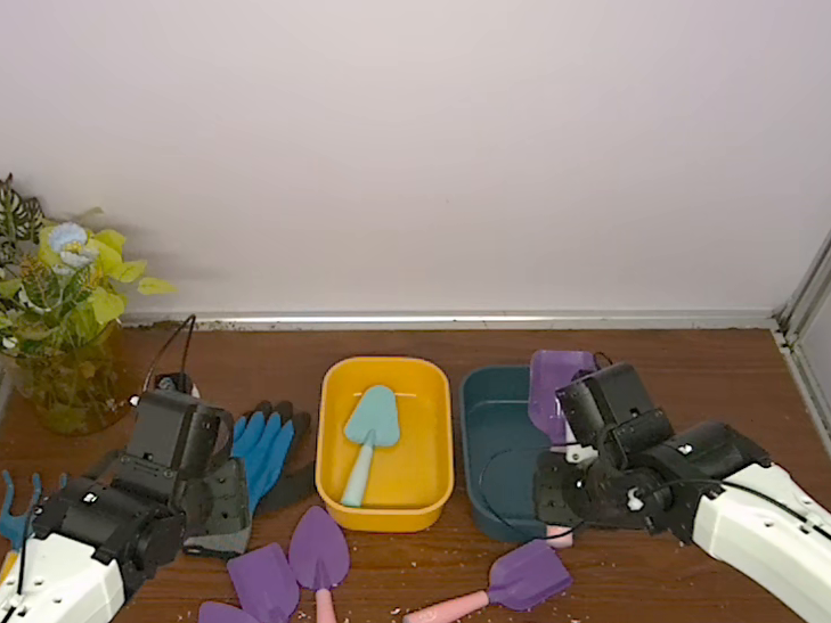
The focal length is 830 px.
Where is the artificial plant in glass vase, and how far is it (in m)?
(42, 288), 0.996 m
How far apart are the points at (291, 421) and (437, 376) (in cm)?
20.1
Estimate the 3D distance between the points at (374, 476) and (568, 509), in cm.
34.2
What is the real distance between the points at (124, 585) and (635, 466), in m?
0.370
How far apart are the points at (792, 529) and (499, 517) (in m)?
0.443
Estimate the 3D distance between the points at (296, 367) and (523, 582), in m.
0.398
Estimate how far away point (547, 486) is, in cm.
75.4
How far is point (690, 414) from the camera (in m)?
1.126
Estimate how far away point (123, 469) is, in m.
0.618
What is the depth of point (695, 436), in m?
0.595
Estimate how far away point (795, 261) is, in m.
1.159
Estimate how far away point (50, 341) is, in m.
1.058
